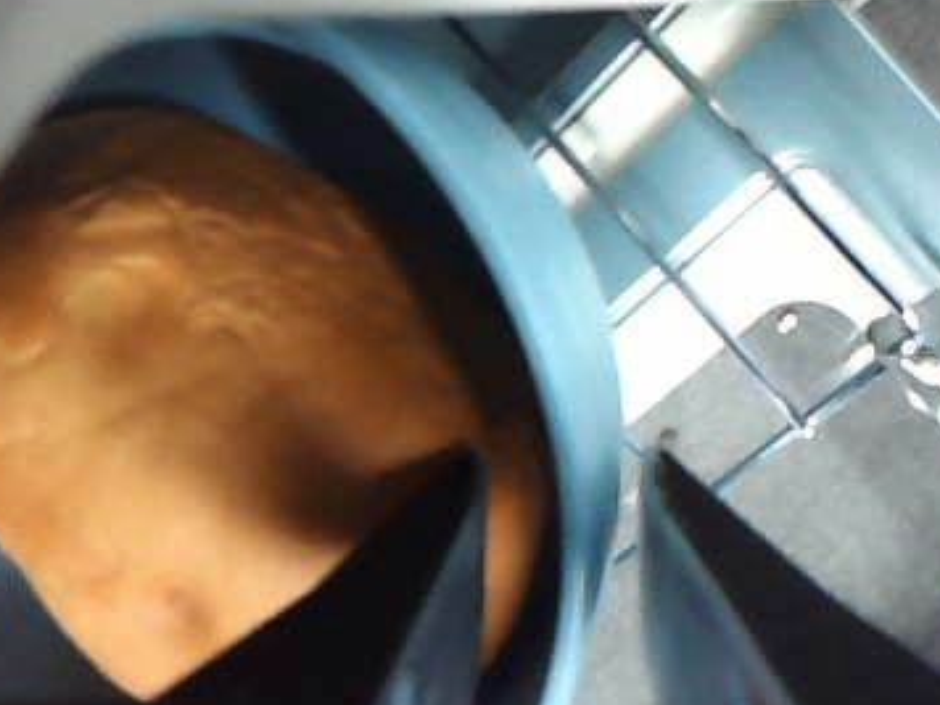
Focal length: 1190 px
the potato L/R: left
